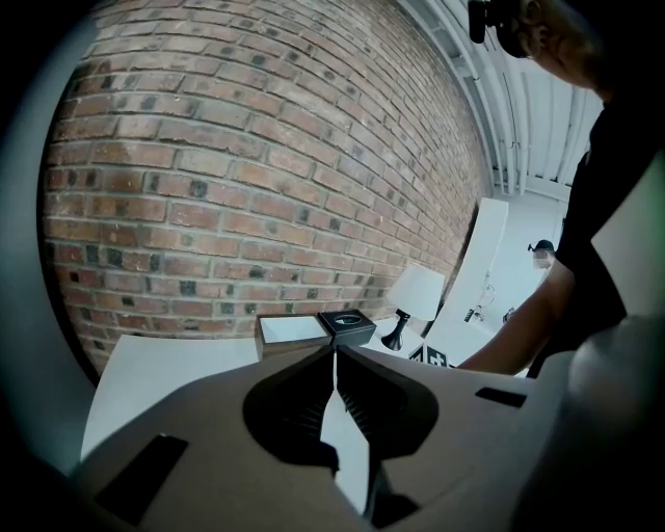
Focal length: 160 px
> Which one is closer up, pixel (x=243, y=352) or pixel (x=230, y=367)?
Pixel (x=230, y=367).
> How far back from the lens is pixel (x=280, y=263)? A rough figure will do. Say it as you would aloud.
Four hundred twenty-five millimetres.
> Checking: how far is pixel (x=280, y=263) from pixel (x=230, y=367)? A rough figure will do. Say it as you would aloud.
Three hundred thirteen millimetres.
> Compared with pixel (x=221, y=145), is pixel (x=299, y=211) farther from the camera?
Yes.
